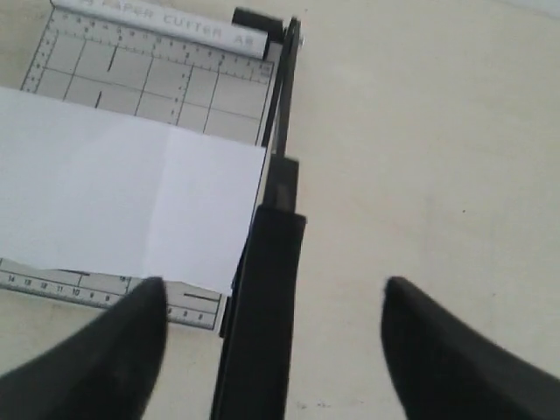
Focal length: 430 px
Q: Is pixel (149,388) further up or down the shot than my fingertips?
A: down
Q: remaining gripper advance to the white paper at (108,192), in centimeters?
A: roughly 17.5 centimeters
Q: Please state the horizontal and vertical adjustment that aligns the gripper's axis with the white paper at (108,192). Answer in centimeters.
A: 11.2 centimeters left / 2.9 centimeters down
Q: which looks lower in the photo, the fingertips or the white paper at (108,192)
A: the fingertips
